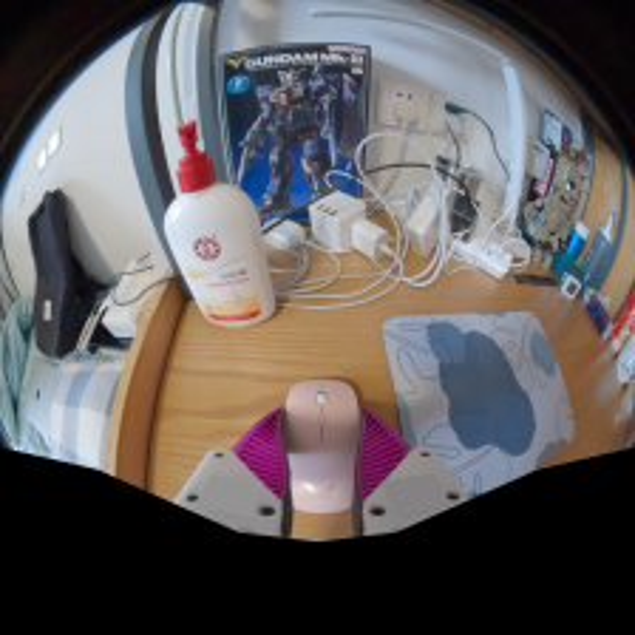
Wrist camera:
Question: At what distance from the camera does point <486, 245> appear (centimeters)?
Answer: I'd estimate 34.3 centimeters.

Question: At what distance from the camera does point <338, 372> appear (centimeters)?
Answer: I'd estimate 26.5 centimeters.

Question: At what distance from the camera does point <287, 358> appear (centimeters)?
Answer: I'd estimate 27.7 centimeters.

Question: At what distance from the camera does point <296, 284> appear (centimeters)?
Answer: I'd estimate 34.6 centimeters.

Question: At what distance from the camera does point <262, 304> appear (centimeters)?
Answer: I'd estimate 28.3 centimeters.

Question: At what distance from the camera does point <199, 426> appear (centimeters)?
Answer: I'd estimate 22.5 centimeters.

